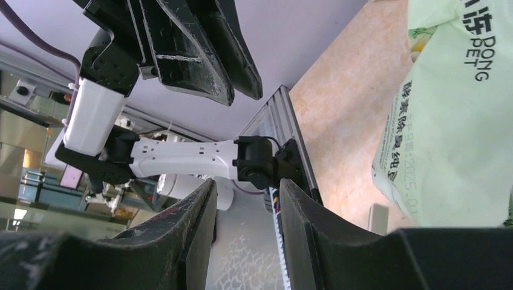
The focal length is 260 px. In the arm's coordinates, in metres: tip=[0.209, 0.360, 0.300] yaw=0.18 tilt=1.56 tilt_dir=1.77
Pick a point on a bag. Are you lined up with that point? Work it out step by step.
Bag: pixel (442, 163)
Going straight down, the gripper lands at: (462, 264)
Error right in the image ≈ 0.072 m (as if seen from straight overhead; perspective puts the point's pixel left of the landing spot)
Error up in the image ≈ 0.007 m
Image right, in the arm's axes = (cos(yaw), sin(yaw)) = (cos(0.18), sin(0.18)) = (0.984, 0.179)
Image up, in the arm's axes = (-sin(yaw), cos(yaw)) = (-0.179, 0.984)
Move = error right × image right + error up × image up = 0.072 × (0.984, 0.179) + 0.007 × (-0.179, 0.984) = (0.070, 0.020) m
New position = tip + move = (0.209, 0.360) + (0.070, 0.020) = (0.279, 0.380) m
Length of the move = √(0.070² + 0.020²) = 0.073 m
Lined up (within 0.02 m)? 0.073 ≥ 0.02, so no
